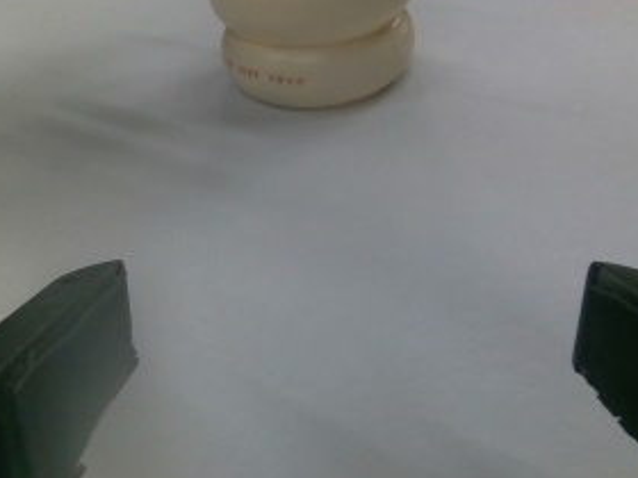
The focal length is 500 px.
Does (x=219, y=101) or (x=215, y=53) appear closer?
(x=219, y=101)

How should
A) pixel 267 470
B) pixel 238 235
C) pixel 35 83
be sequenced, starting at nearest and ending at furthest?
pixel 267 470 < pixel 238 235 < pixel 35 83

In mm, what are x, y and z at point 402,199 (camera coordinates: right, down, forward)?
(33, -16, 197)

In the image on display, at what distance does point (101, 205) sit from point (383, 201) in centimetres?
11.9

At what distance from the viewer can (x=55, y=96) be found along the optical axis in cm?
28.8

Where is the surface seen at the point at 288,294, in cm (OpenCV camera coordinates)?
(-1.0, 1.9, 16.7)

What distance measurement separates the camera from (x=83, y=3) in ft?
1.331

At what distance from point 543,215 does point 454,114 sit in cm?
7.6

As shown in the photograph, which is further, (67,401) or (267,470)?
(267,470)

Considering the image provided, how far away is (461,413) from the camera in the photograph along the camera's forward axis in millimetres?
133

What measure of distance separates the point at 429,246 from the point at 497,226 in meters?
0.027

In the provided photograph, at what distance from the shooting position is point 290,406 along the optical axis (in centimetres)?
13.8

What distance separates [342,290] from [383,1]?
0.135 metres

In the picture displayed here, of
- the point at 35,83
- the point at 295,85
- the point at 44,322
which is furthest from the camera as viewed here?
the point at 35,83

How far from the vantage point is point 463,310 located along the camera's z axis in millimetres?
157

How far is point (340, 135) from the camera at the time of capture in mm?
234

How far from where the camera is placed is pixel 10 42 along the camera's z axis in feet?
1.176

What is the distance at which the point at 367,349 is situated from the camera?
149mm

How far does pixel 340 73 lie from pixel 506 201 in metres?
0.097

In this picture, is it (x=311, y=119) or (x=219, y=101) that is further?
(x=219, y=101)

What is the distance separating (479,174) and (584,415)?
0.105m

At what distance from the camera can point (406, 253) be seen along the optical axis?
0.176 m

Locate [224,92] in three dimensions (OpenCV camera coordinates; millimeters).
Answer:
(-52, -81, 274)
